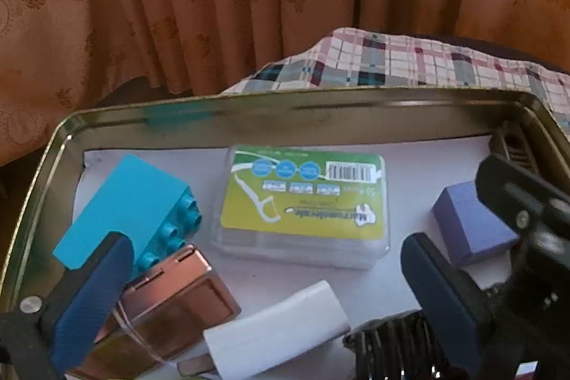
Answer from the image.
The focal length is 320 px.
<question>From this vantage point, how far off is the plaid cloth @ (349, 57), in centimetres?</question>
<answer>25.0 centimetres</answer>
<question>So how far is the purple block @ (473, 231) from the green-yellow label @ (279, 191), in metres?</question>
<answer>0.096 metres</answer>
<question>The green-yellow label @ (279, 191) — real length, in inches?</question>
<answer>2.8 inches</answer>
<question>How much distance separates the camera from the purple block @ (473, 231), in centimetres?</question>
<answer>12.7 centimetres</answer>
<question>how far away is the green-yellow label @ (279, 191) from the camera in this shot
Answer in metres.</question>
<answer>0.141 metres</answer>
